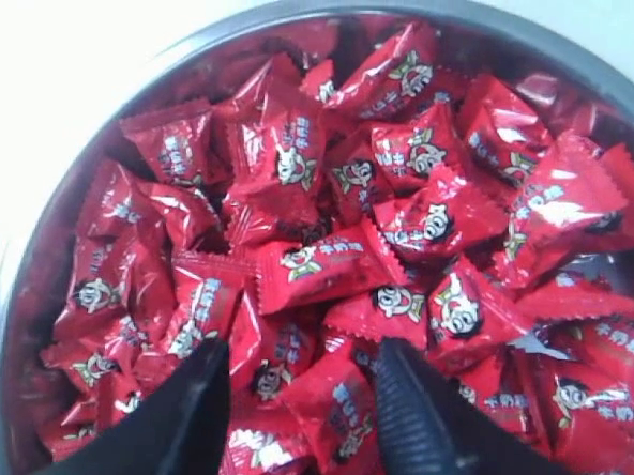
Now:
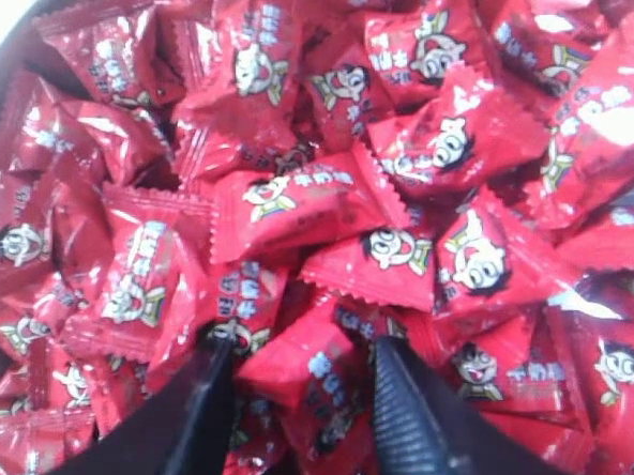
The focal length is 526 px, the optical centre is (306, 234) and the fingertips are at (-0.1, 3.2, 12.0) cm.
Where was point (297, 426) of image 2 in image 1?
[321, 440]
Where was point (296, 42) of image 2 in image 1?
[321, 145]
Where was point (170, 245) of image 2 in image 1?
[224, 297]
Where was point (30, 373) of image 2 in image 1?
[98, 403]
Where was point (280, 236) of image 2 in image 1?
[310, 293]
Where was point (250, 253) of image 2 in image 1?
[288, 306]
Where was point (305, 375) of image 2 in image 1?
[329, 399]
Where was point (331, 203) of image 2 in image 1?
[348, 267]
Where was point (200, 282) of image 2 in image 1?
[248, 328]
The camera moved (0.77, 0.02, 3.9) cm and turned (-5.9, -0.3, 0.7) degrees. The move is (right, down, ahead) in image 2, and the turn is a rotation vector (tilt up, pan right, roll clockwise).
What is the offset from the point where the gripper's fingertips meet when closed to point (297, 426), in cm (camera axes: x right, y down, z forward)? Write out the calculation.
Match in image 1: (321, 440)
Lens distortion: small
Without the rotation = (321, 440) rotated by (5.9, 0.3, -0.7) degrees = (325, 380)
Shift in y = 380 - 426 = -46 px
Pixels from centre = 380 - 234 = 146 px
Depth = (focal length * move down - pixels from centre * move ahead) / shift = (526 * 0.02 - 146 * 3.9) / (-46) = (10.52 - 569.4) / (-46) = -558.88 / (-46) = 12.1 cm
Right of the camera = (x - centre x) * depth / focal length = (297 - 306) * 12.1 / 526 = -0.2 cm
Down from the camera = (y - centre y) * depth / focal length = (426 - 234) * 12.1 / 526 = 4.4 cm
Offset = (right, down, depth) - fingertips = (-0.2, 4.4, 12.1) - (-0.1, 3.2, 12.0) = (-0.1, 1.2, 0.1) cm
Between the fingers? maybe
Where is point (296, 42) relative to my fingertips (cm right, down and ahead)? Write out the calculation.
Match in image 1: (321, 145)
Lens distortion: small
Without the rotation = (321, 145) rotated by (5.9, 0.3, -0.7) degrees = (323, 88)
Shift in y = 88 - 42 = 46 px
Pixels from centre = 88 - 234 = -146 px
Depth = (focal length * move down - pixels from centre * move ahead) / shift = (526 * 0.02 - (-146) * 3.9) / 46 = (10.52 - (-569.4)) / 46 = 579.92 / 46 = 12.6 cm
Right of the camera = (x - centre x) * depth / focal length = (296 - 306) * 12.6 / 526 = -0.2 cm
Down from the camera = (y - centre y) * depth / focal length = (42 - 234) * 12.6 / 526 = -4.6 cm
Offset = (right, down, depth) - fingertips = (-0.2, -4.6, 12.6) - (-0.1, 3.2, 12.0) = (-0.1, -7.8, 0.6) cm
Between the fingers? no
